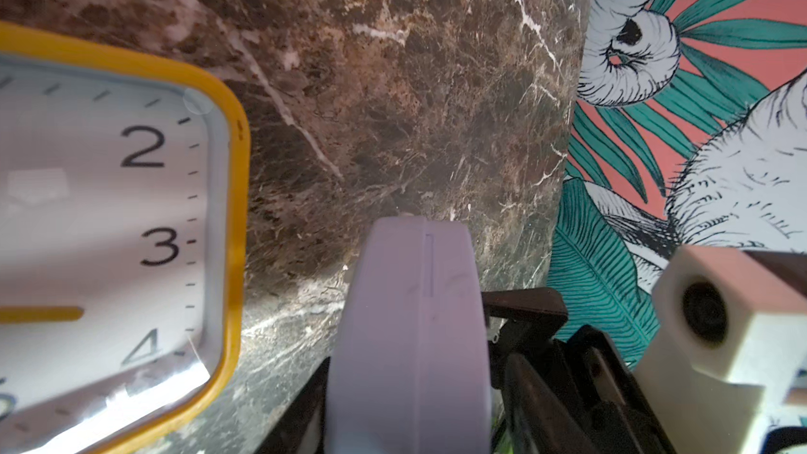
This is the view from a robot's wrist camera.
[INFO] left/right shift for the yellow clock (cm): 8 to the left
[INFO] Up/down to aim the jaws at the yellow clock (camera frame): up
